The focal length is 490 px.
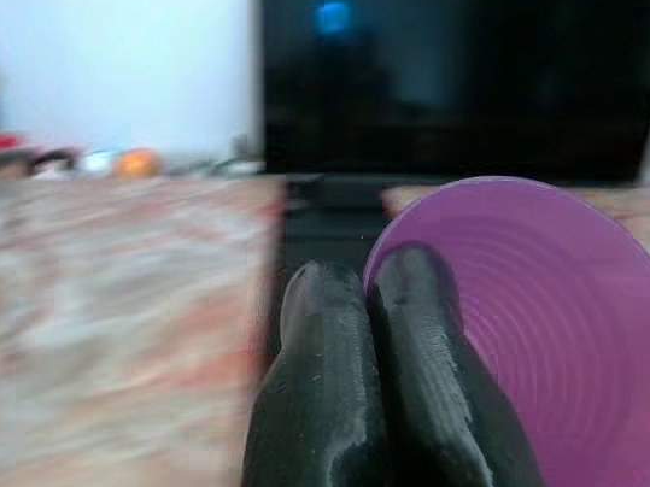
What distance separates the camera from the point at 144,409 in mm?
304

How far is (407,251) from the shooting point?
0.097 metres

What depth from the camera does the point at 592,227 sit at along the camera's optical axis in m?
0.117

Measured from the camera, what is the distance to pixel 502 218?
0.124m

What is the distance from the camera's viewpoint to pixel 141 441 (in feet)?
0.911

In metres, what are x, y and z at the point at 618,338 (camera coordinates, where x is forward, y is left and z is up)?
(0.118, -0.072, -0.023)

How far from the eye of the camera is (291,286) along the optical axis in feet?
0.318

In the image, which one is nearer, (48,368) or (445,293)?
(445,293)

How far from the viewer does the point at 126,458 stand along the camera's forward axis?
266 millimetres

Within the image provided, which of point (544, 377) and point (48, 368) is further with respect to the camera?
point (48, 368)

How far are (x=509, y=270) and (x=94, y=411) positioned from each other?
0.275 metres

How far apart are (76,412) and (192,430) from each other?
7.8 cm

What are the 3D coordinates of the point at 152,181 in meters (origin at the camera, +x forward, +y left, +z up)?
(0.870, 0.308, 0.110)

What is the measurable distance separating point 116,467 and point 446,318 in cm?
25.5

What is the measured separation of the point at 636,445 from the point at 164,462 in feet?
0.782

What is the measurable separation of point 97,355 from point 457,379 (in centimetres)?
35.7

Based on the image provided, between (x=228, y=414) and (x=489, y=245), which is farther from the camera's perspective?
(x=228, y=414)

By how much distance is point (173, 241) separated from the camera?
22.40 inches

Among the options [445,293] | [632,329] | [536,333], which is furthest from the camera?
[536,333]

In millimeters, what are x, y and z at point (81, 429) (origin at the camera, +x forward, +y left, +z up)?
(287, 146, -112)

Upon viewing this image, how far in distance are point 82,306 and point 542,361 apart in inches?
15.78

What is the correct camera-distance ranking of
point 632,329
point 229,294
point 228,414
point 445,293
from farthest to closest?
point 229,294 → point 228,414 → point 632,329 → point 445,293

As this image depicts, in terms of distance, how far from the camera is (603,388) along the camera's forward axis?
0.382 feet
